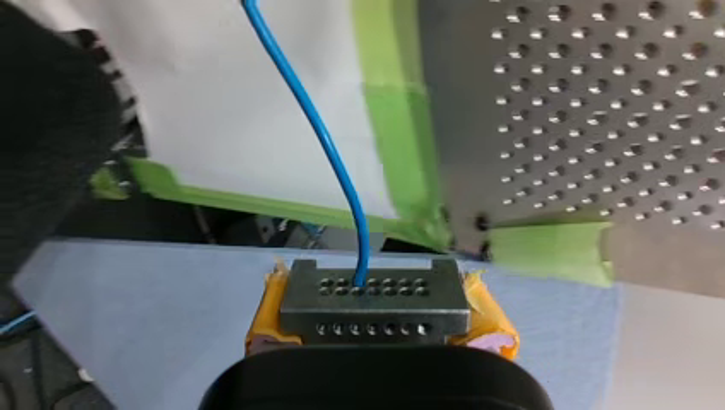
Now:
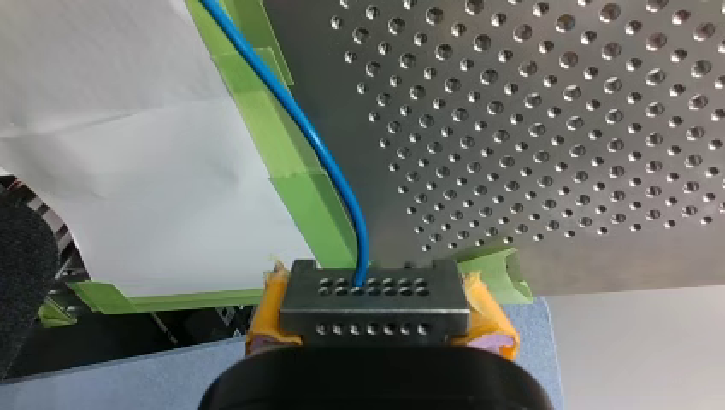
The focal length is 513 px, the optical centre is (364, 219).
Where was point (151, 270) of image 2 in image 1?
[211, 162]
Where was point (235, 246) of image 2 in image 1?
[303, 155]
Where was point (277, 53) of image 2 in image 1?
out of view
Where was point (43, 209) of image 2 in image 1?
[115, 76]
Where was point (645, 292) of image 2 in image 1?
out of view
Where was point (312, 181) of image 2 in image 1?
[407, 101]
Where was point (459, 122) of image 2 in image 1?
[600, 59]
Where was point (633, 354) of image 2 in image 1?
[697, 367]
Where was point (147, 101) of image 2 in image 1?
out of view
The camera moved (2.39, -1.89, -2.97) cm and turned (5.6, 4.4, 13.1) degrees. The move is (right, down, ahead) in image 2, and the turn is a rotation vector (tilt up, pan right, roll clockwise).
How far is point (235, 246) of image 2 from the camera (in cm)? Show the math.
In image 1: (303, 155)
Lens distortion: small
With the camera's turn undone = (303, 155) rotated by (-5.6, -4.4, -13.1) degrees = (256, 225)
Disparity in x = 256 - 235 = 21 px
Pixels from centre = 256 - 364 = -108 px
Depth = (focal length * move right - pixels from centre * move ahead) / disparity = (513 * 2.39 - (-108) * (-2.97)) / 21 = (1226.07 - 320.76) / 21 = 905.31 / 21 = 43.1 cm
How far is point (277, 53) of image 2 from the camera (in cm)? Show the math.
In image 1: out of view, so can't triangulate
Depth ~ 29.4 cm
